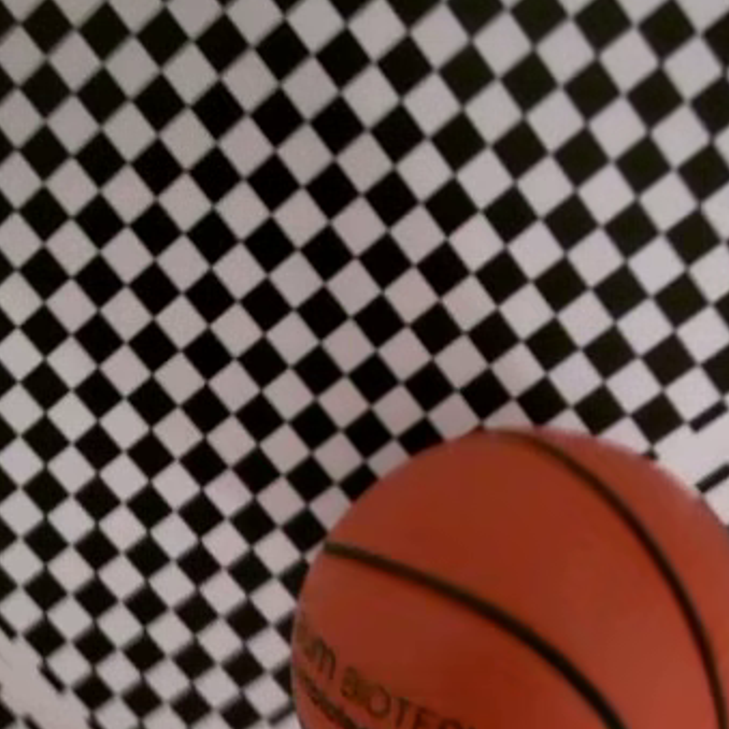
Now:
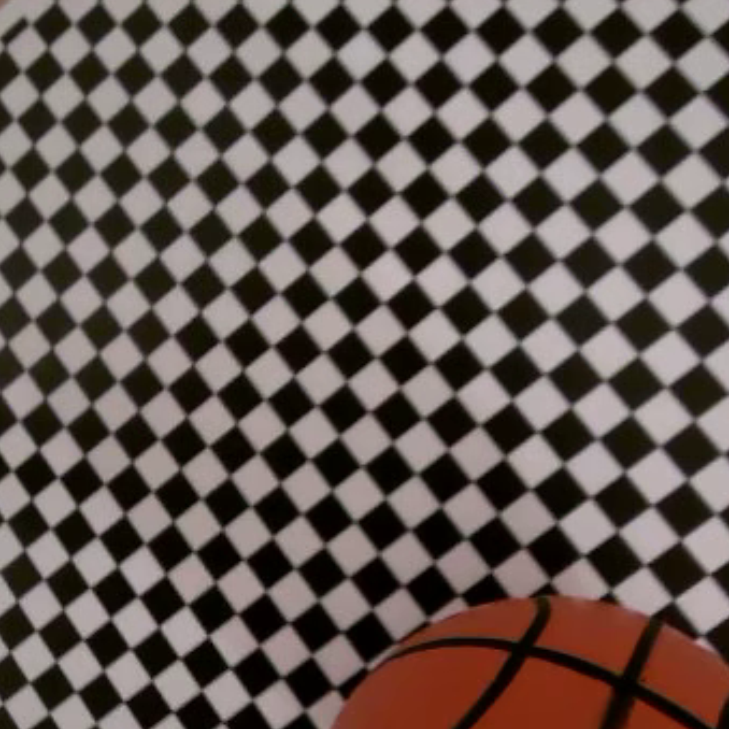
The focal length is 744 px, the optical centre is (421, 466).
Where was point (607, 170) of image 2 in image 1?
out of view
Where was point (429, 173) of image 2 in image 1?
out of view
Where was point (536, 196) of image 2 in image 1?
out of view
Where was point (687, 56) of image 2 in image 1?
out of view
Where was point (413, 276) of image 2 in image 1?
out of view
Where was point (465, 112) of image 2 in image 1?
out of view
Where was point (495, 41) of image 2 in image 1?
out of view
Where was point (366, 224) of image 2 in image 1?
out of view
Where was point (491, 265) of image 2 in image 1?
out of view
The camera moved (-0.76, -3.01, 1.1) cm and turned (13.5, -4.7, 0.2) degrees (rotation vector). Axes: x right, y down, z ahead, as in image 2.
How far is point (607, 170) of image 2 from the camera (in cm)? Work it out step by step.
Match in image 1: out of view, so can't triangulate
Depth: about 13.9 cm
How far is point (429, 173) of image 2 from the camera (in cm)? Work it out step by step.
Match in image 1: out of view, so can't triangulate
Depth: about 14.4 cm
